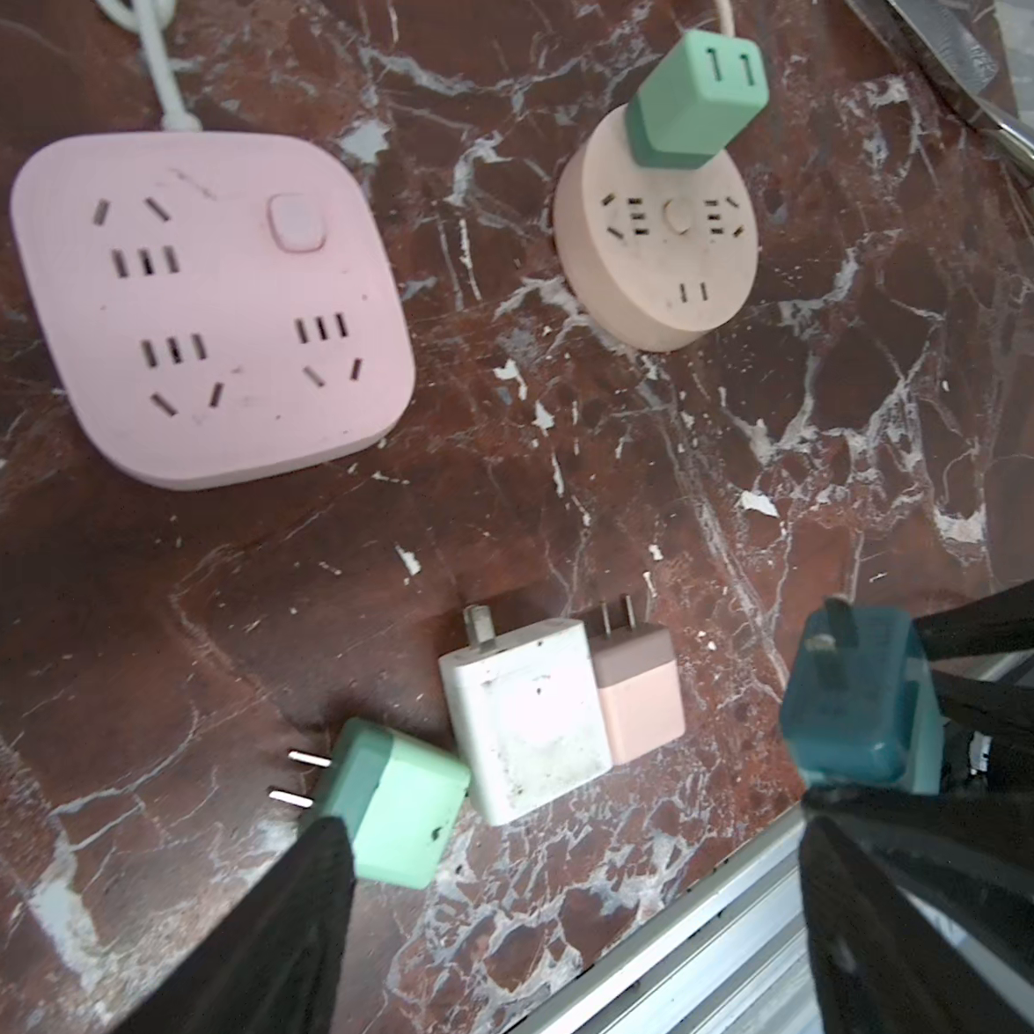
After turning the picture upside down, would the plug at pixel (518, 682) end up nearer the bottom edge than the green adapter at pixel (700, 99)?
no
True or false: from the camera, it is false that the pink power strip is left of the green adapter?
false
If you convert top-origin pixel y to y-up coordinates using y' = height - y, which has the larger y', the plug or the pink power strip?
the pink power strip
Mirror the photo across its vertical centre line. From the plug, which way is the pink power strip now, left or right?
right
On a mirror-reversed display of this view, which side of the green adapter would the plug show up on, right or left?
right
